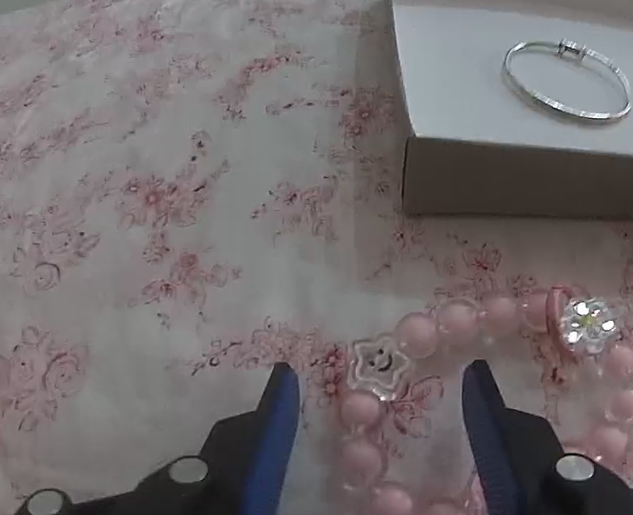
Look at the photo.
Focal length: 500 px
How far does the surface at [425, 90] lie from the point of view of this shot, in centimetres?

21.5 centimetres

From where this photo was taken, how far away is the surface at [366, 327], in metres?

0.146 metres

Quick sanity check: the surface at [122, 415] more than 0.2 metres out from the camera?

no

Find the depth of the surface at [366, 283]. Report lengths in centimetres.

15.5 centimetres

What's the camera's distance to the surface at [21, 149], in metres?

0.219 metres

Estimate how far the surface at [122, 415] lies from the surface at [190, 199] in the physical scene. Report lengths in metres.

0.085 metres

